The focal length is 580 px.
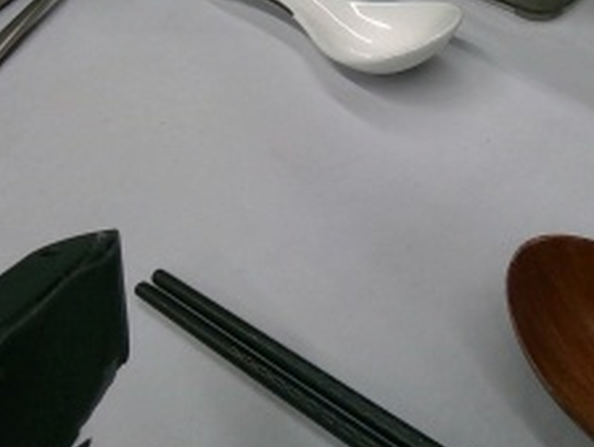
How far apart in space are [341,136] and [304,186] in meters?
0.024

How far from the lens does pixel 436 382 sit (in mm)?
129

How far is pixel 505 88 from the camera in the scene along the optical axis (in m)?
0.187

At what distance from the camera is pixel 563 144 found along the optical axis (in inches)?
6.61

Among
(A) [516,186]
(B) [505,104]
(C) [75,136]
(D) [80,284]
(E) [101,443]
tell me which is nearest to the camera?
(D) [80,284]

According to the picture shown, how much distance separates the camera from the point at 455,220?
0.513 feet

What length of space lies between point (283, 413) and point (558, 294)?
0.219ft

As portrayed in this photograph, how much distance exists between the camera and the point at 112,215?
7.16 inches

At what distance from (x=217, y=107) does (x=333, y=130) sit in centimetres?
4.6

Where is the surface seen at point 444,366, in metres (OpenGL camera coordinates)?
(0.034, -0.033, -0.131)

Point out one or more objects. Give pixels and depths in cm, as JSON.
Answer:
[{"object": "white ceramic spoon", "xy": [363, 25], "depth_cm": 20.4}]

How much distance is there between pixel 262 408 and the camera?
133mm

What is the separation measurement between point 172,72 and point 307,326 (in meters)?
0.127

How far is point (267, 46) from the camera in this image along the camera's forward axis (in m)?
0.226

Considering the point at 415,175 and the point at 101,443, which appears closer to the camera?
the point at 101,443

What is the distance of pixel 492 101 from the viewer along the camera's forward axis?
18.5cm

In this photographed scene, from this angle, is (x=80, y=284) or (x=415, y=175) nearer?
(x=80, y=284)

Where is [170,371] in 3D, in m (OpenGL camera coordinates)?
(-0.031, -0.036, -0.144)
